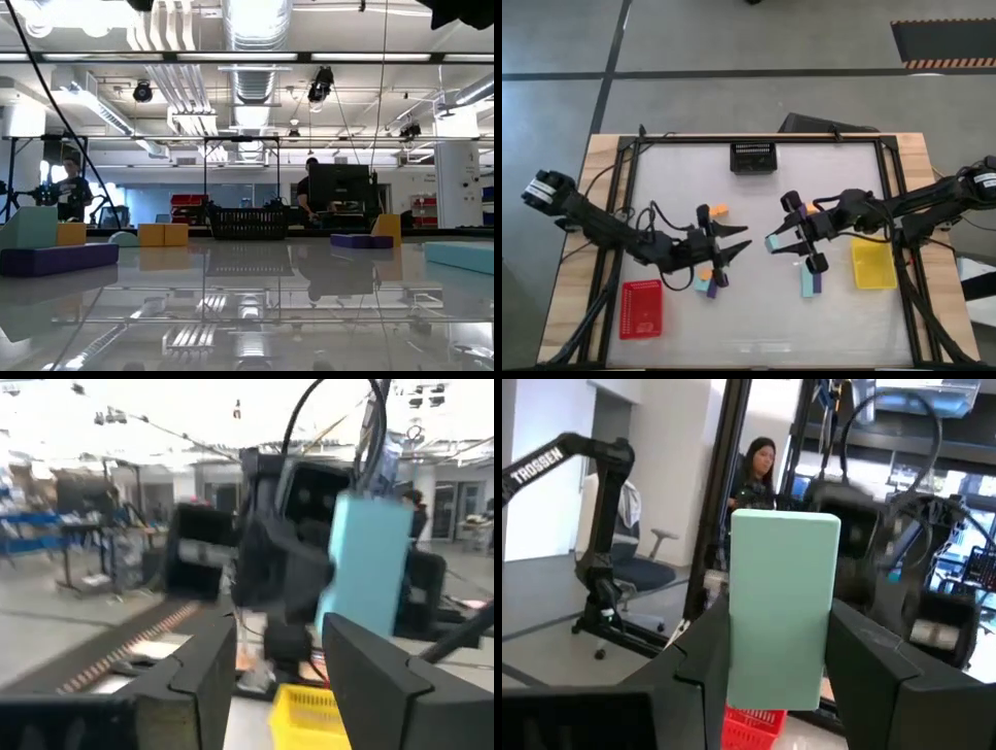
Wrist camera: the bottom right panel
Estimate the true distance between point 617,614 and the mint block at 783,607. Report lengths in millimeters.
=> 726 millimeters
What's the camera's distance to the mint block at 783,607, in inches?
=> 3.9 inches
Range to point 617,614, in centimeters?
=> 75.0 centimeters
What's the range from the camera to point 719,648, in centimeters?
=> 7.7 centimeters
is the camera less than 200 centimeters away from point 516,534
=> nope
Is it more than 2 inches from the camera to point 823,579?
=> yep
